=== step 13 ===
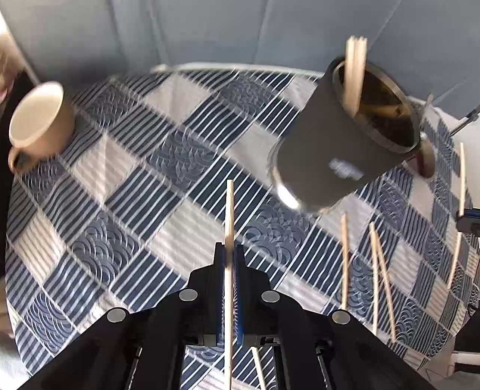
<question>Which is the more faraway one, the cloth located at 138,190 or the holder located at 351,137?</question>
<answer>the cloth</answer>
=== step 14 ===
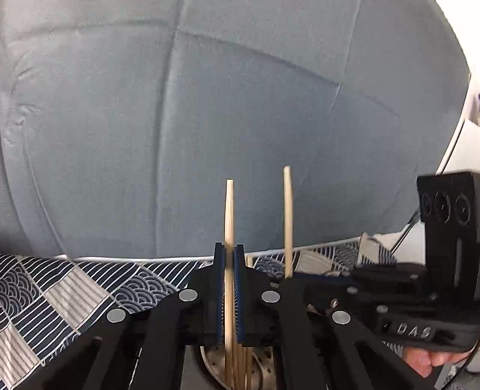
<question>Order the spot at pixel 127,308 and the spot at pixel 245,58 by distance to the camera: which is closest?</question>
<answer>the spot at pixel 245,58</answer>
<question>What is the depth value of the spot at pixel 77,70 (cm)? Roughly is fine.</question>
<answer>15 cm</answer>
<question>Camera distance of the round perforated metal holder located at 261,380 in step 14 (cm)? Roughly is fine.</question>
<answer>21 cm</answer>
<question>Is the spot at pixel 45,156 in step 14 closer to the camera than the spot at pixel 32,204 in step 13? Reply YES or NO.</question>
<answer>YES</answer>
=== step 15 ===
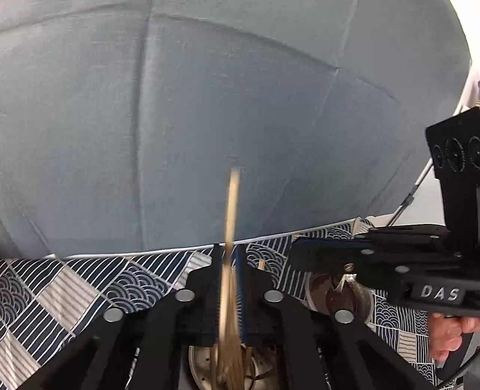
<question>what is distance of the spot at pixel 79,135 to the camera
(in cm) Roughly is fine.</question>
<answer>16 cm</answer>
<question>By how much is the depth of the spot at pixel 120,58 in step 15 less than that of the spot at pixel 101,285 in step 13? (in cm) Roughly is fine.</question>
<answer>8 cm</answer>
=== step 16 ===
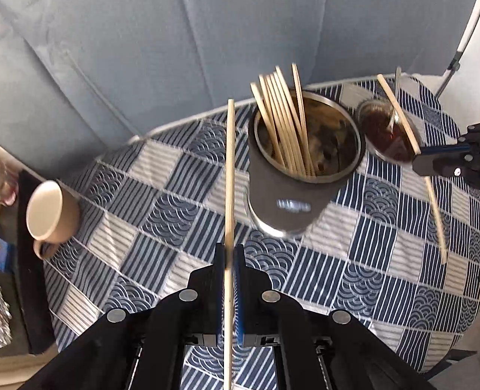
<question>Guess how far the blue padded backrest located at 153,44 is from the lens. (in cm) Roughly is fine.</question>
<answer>23 cm</answer>
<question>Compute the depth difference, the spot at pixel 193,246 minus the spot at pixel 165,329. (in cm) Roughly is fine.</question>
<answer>25 cm</answer>
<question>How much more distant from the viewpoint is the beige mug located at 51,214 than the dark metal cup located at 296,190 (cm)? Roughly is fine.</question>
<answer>10 cm</answer>
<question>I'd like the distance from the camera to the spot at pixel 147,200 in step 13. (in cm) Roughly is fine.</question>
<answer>26 cm</answer>
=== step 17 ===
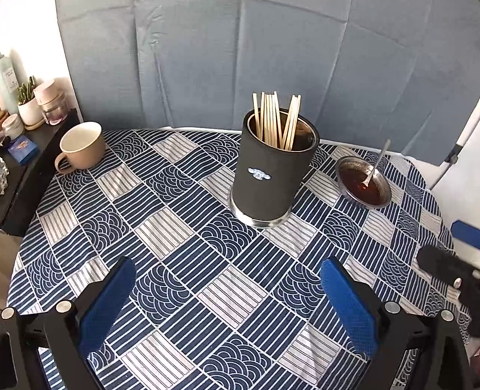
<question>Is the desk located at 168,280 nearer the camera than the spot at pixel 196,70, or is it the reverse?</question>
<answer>the desk located at 168,280</answer>
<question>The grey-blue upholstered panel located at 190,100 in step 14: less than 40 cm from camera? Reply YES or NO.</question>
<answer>YES</answer>
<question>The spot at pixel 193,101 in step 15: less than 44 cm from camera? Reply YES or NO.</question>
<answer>YES</answer>
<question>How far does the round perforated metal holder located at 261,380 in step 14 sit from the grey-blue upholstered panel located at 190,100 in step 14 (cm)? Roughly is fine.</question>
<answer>33 cm</answer>
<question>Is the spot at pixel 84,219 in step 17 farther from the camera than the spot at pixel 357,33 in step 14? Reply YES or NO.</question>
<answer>YES</answer>
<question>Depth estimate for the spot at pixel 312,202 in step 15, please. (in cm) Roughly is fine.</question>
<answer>39 cm</answer>
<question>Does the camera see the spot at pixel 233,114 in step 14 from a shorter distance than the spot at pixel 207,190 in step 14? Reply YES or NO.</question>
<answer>YES</answer>
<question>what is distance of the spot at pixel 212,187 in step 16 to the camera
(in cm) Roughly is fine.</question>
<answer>34 cm</answer>
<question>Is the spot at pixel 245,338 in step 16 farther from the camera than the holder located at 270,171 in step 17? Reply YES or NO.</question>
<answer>NO</answer>
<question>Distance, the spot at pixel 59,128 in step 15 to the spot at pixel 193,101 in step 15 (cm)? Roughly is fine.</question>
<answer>13 cm</answer>
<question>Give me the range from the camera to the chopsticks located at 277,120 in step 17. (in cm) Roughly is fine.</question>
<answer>33 cm</answer>
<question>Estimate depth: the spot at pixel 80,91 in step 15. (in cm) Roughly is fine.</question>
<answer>14 cm</answer>
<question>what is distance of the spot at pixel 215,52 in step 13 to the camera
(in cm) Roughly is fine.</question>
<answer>30 cm</answer>
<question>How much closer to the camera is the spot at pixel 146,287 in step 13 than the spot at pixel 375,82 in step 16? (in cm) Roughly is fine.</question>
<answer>20 cm</answer>
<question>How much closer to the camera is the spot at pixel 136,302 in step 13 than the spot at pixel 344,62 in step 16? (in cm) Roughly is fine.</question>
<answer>15 cm</answer>
